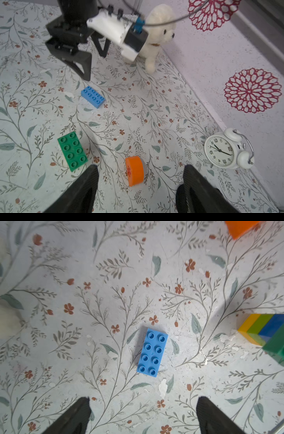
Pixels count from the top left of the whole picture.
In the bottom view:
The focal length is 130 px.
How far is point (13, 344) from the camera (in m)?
0.212
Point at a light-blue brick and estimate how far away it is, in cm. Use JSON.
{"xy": [152, 352], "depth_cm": 19.3}
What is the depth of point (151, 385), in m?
0.215
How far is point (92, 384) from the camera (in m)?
0.217
